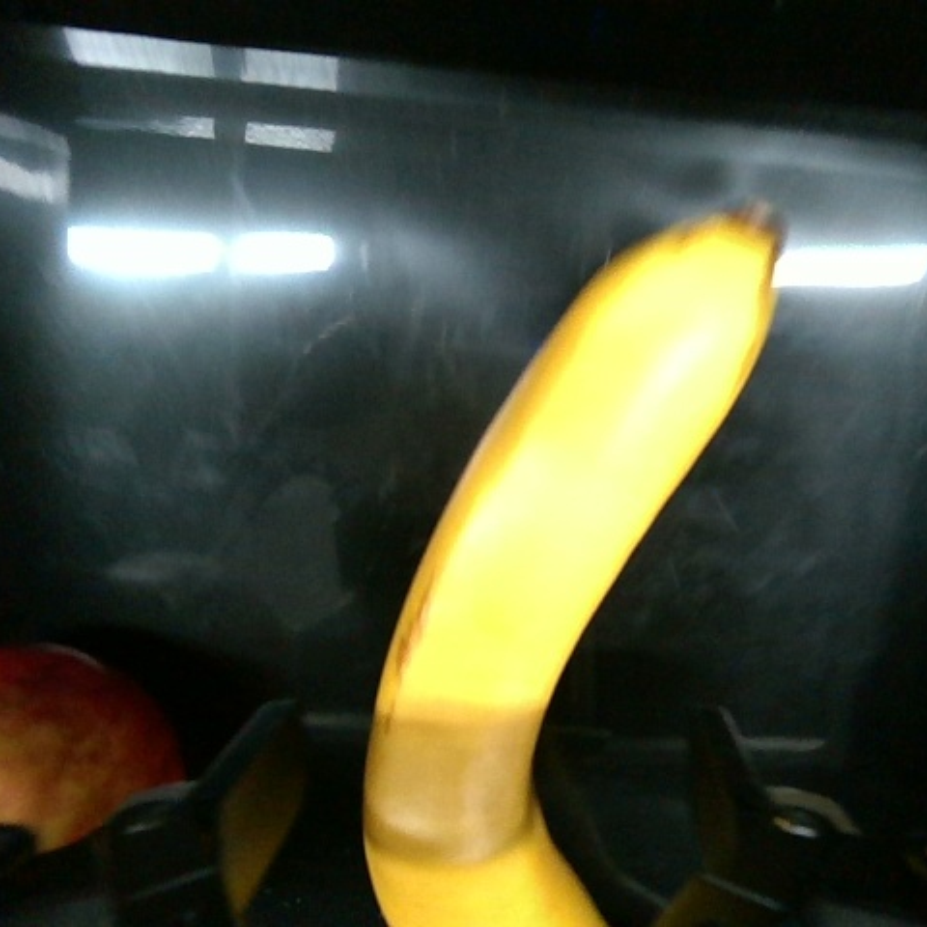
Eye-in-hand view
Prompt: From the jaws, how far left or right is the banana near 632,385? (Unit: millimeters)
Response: It's 26 mm right.

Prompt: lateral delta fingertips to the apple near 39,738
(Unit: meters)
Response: About 0.086 m left, I think.

